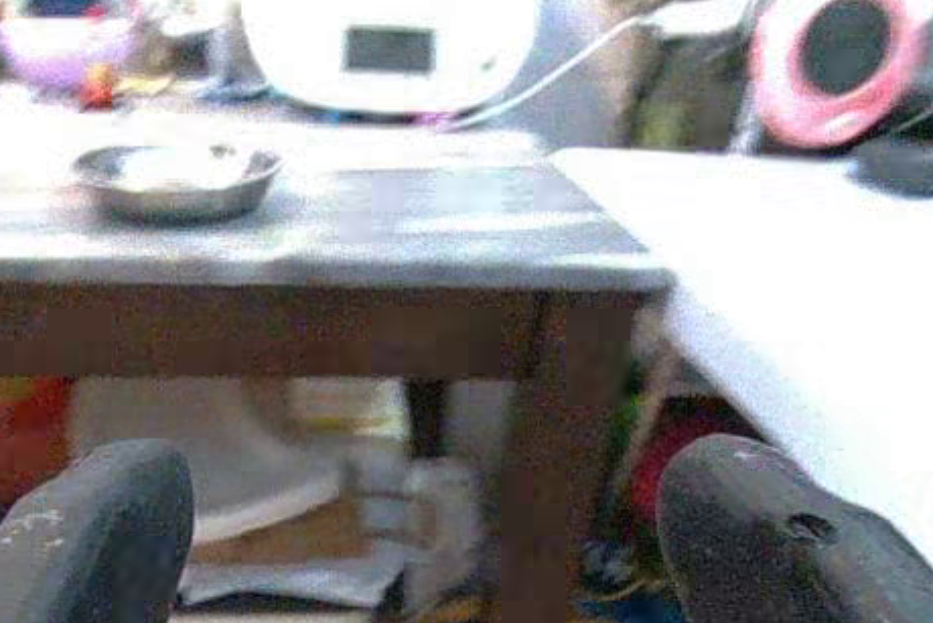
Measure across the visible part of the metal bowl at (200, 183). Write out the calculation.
Real span ≈ 11.4 cm
Edge pixels: (82, 183), (270, 183)
Span in pixels = 270 − 82 = 188 px
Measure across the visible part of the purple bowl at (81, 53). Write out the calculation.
Real span ≈ 12.9 cm
Edge pixels: (3, 53), (128, 53)
Span in pixels = 128 − 3 = 125 px
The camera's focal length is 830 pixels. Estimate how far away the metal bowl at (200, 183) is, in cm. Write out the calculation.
Depth = focal length × real span / span in pixels = 830 × 11.4 / 188 = 50.3 cm
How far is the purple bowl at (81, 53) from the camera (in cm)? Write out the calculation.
Depth = focal length × real span / span in pixels = 830 × 12.9 / 125 = 85.7 cm
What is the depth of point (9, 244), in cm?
47.6
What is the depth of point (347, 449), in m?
1.030
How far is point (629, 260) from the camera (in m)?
0.493
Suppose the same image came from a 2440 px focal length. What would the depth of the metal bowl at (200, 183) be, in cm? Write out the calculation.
Depth = focal length × real span / span in pixels = 2440 × 11.4 / 188 = 148.0 cm
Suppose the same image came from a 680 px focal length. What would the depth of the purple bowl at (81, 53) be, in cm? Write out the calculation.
Depth = focal length × real span / span in pixels = 680 × 12.9 / 125 = 70.2 cm
